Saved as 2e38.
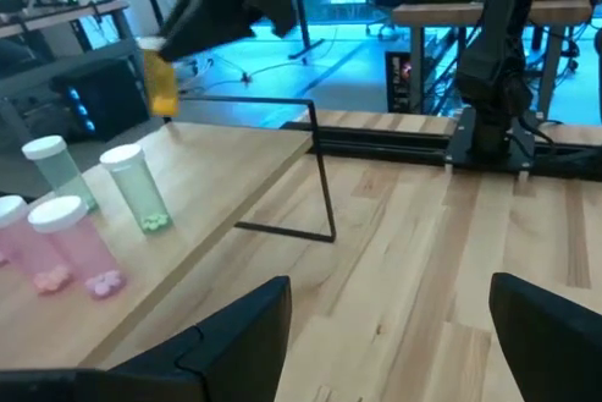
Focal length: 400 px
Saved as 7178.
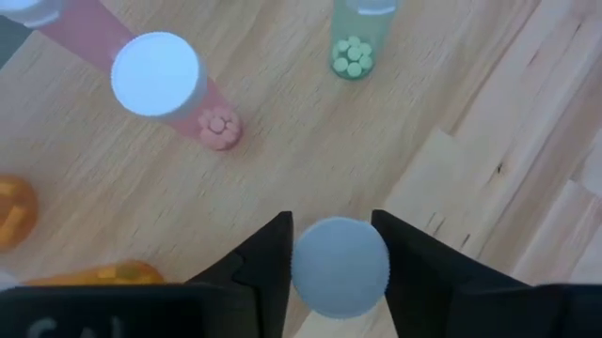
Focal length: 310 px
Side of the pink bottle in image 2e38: left.
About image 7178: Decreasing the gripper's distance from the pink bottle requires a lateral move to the left.
